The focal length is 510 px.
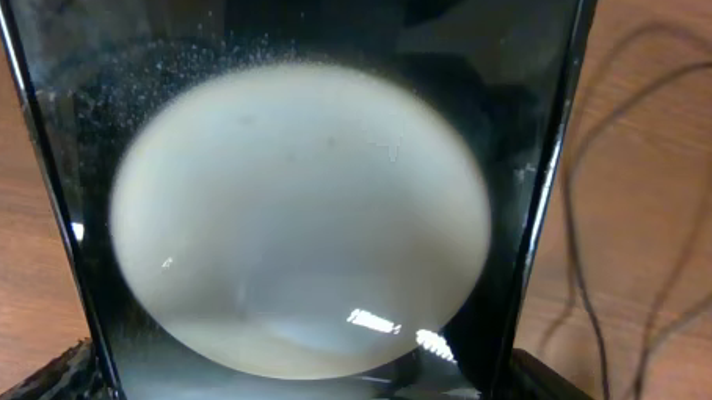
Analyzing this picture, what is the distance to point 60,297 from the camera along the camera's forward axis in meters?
0.348

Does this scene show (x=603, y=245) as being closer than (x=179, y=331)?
No

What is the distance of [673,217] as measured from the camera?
473mm

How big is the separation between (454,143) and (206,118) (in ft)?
0.111

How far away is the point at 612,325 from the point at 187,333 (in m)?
0.479

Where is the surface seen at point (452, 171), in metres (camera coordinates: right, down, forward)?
(0.013, -0.004, 0.073)

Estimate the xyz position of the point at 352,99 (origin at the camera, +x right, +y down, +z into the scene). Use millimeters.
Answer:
(-1, -13, 68)

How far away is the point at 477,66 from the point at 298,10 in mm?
24

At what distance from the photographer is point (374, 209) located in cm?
7.5

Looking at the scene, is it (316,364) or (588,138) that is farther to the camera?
(588,138)

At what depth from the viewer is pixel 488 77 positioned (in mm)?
68

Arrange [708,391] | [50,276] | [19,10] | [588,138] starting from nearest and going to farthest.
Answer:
[19,10] < [50,276] < [588,138] < [708,391]

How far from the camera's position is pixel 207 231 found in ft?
0.243

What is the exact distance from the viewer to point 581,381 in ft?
1.571

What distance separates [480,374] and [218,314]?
47mm

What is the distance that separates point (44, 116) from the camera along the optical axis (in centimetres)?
6.6

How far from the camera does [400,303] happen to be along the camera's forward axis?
0.271ft

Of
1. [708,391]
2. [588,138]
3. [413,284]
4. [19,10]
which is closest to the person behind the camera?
[19,10]

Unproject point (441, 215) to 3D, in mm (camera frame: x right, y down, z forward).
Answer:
(12, 2, 76)

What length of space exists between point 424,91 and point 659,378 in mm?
545

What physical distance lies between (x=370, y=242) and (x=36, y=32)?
0.054 metres

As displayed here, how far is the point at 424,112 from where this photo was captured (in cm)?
6.9

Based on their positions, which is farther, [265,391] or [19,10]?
[265,391]
